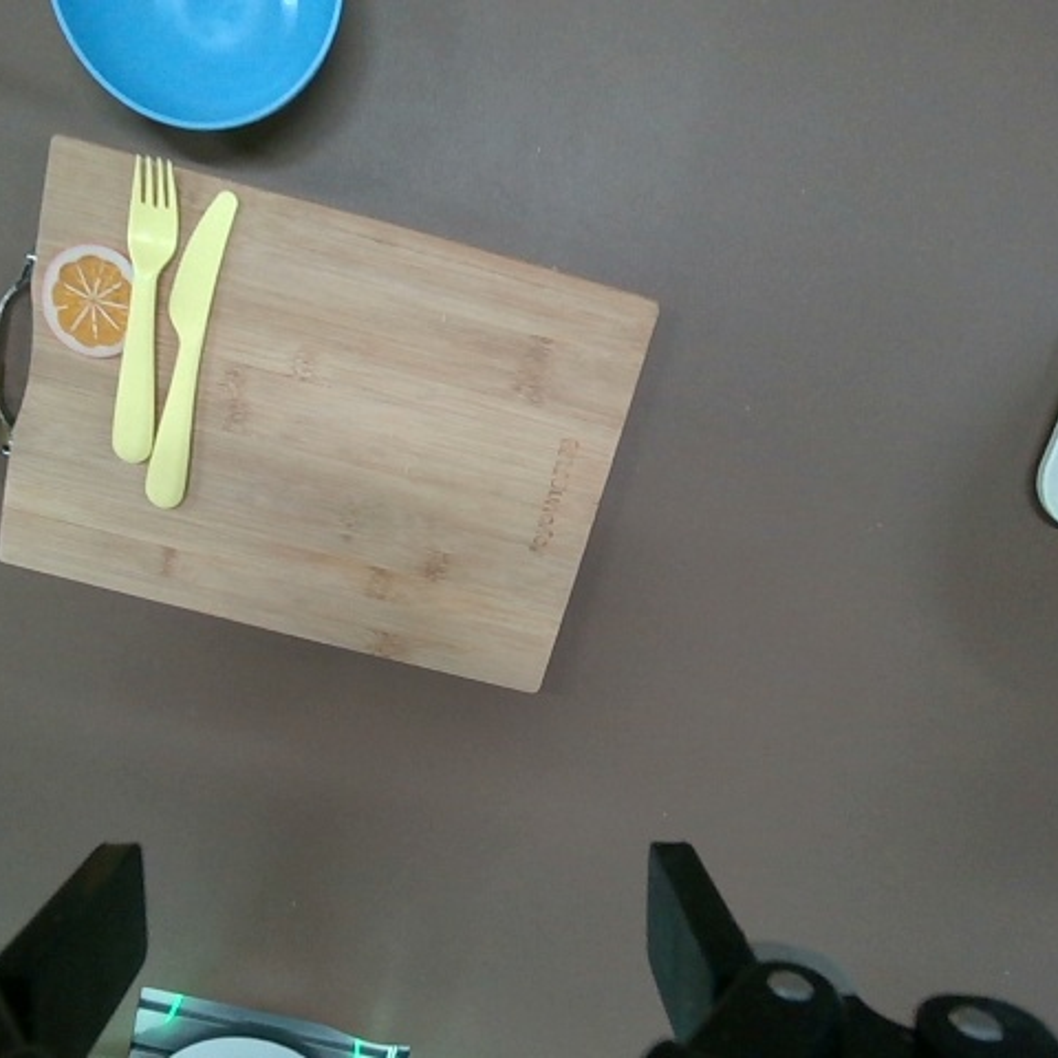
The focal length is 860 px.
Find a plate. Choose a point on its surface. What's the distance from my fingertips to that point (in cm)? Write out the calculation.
Where the fingertips would meet: at (398, 861), depth ~ 16.4 cm
Plate: at (192, 65), depth ~ 42.1 cm
Forward = object depth - fingertip depth = 42.1 - 16.4 = 25.7 cm
Right of the fingertips ~ -11.9 cm
Down from the fingertips ~ -29.8 cm
Total distance = sqrt(forward**2 + right**2 + down**2) = sqrt(25.7**2 + (-11.9)**2 + (-29.8)**2) = 41.1 cm
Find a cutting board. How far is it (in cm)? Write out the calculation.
Pixel: (413, 406)
Edge pixels: (31, 348), (600, 492)
Span in the image = sqrt((600 - 31)**2 + (492 - 348)**2) = 587 px
True span ~ 32.2 cm
Distance = focal length * true span / span in the image = 860 * 32.2 / 587 = 47.2 cm
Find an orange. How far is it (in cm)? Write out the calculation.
Pixel: (89, 276)
Edge pixels: (80, 352), (91, 245)
Span in the image = sqrt((91 - 80)**2 + (352 - 245)**2) = 108 px
True span ~ 5.6 cm
Distance = focal length * true span / span in the image = 860 * 5.6 / 108 = 44.6 cm
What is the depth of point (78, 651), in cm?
51.8
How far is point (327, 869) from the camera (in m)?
0.559
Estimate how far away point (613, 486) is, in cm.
49.4
